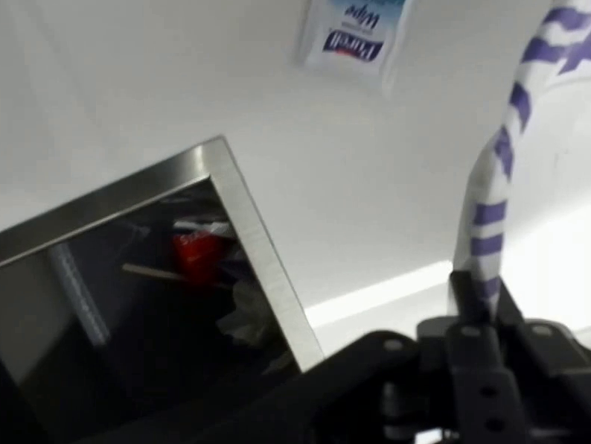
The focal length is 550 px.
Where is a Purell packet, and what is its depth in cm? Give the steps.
Pixel: (355, 28)
Edge pixels: (310, 11), (404, 38)
Size in pixels = √((404 − 310)² + (38 − 11)²) = 98 px
Real size ≈ 5.0 cm
Depth = focal length × real size ÷ size in pixels = 550 × 5.0 ÷ 98 = 28.1 cm
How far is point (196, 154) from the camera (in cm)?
30.5
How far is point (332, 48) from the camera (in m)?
0.282
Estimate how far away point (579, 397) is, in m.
0.096
